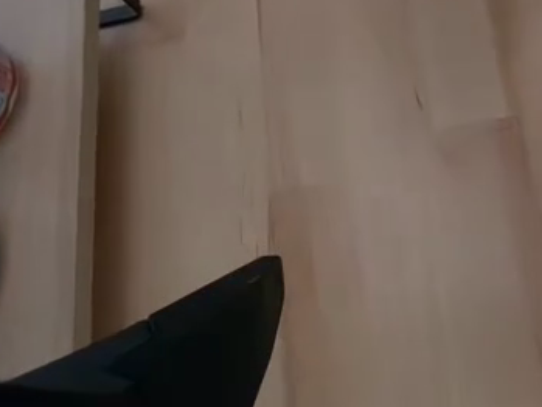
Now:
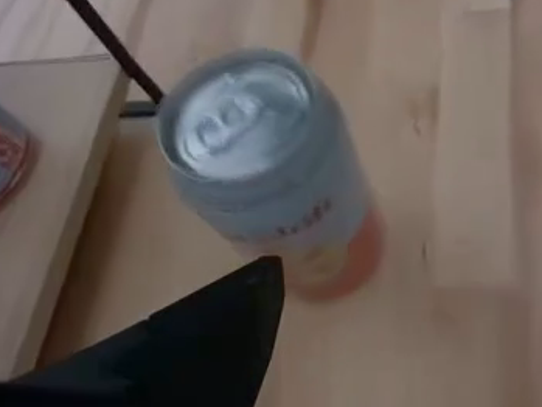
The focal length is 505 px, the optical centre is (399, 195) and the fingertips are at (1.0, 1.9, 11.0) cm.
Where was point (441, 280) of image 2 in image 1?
[438, 123]
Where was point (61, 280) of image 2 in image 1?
[92, 195]
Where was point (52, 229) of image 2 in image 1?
[67, 144]
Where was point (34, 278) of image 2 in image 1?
[66, 194]
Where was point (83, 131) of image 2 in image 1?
[67, 42]
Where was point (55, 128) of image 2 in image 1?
[34, 44]
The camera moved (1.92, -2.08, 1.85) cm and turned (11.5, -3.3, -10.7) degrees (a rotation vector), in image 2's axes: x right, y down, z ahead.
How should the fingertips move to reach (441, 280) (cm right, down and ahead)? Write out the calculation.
Match in image 1: (438, 123)
Lens distortion: small
Without the rotation = (438, 123) rotated by (-11.5, 3.3, 10.7) degrees = (470, 235)
Disparity in y = 235 - 280 = -45 px
Pixels from centre = 235 - 195 = 40 px
Depth = (focal length · move down - pixels from centre · move ahead) / disparity = (505 · (-2.08) - 40 · 1.85) / (-45) = (-1050.4 - 74) / (-45) = -1124.4 / (-45) = 25.0 cm
Right of the camera = (x - centre x) · depth / focal length = (441 - 399) · 25.0 / 505 = 2.1 cm
Down from the camera = (y - centre y) · depth / focal length = (280 - 195) · 25.0 / 505 = 4.2 cm
Offset = (right, down, depth) - fingertips = (2.1, 4.2, 25.0) - (1.0, 1.9, 11.0) = (1.1, 2.3, 14.0) cm
Between the fingers? no
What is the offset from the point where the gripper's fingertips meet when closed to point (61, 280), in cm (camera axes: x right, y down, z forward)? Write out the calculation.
Match in image 1: (92, 195)
Lens distortion: small
Without the rotation = (92, 195) rotated by (-11.5, 3.3, 10.7) degrees = (124, 242)
Disparity in x = 124 - 61 = 63 px
Pixels from centre = 124 - 399 = -275 px
Depth = (focal length · move right - pixels from centre · move ahead) / disparity = (505 · 1.92 - (-275) · 1.85) / 63 = (969.6 - (-508.75)) / 63 = 1478.35 / 63 = 23.5 cm
Right of the camera ≈ -16.0 cm
Down from the camera ≈ 4.0 cm
Offset = (right, down, depth) - fingertips = (-16.0, 4.0, 23.5) - (1.0, 1.9, 11.0) = (-17.0, 2.1, 12.5) cm
Between the fingers? no
